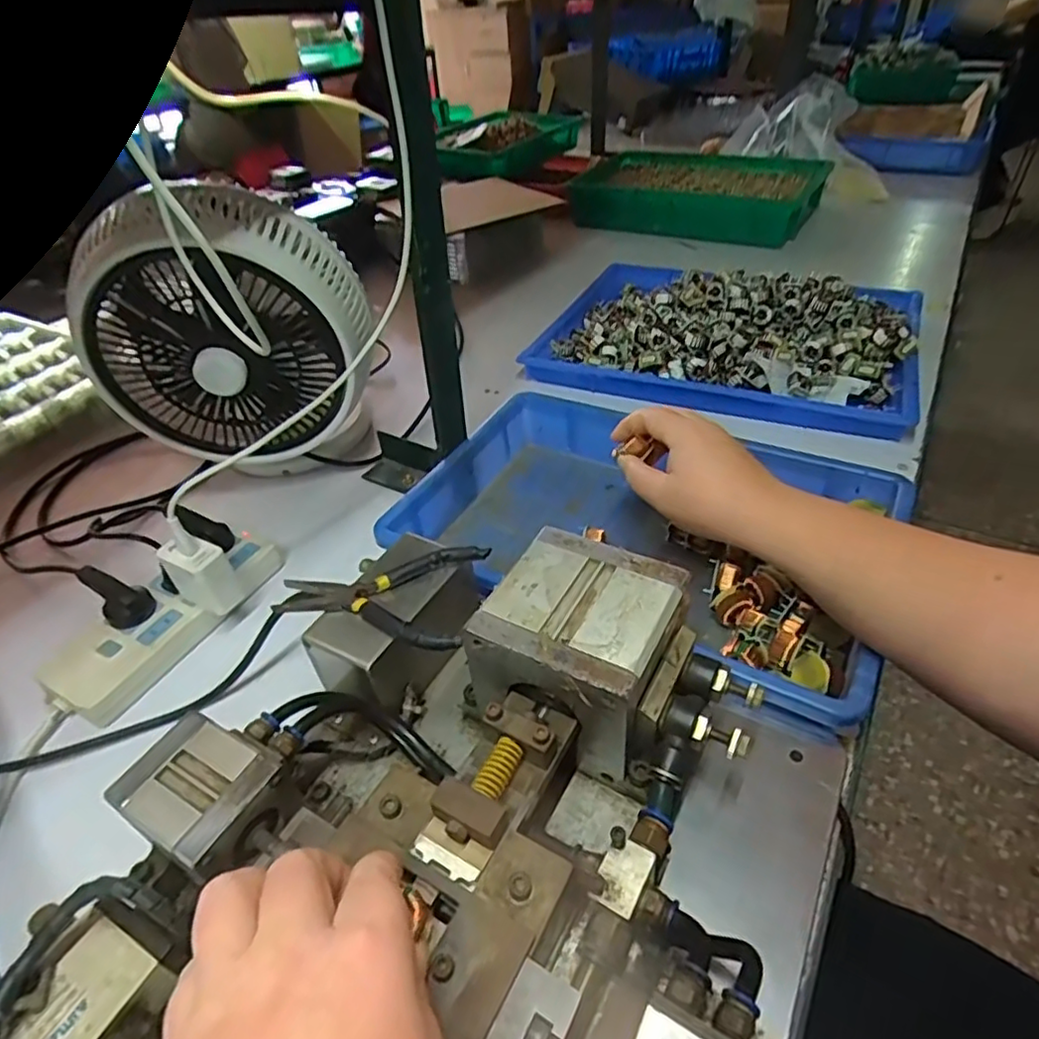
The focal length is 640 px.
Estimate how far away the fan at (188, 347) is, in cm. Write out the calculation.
Edges: (69, 325), (373, 325)
Actual size across the line of sight ≈ 27.8 cm
Apparent size = 373 - 69 = 304 px
Depth = focal length · actual size / apparent size = 640 · 27.8 / 304 = 58.5 cm
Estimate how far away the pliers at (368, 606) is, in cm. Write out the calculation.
Edges: (281, 602), (461, 645)
Actual size across the line of sight ≈ 11.3 cm
Apparent size = √((461 - 281)² + (645 - 602)²) = 185 px
Depth = focal length · actual size / apparent size = 640 · 11.3 / 185 = 39.1 cm
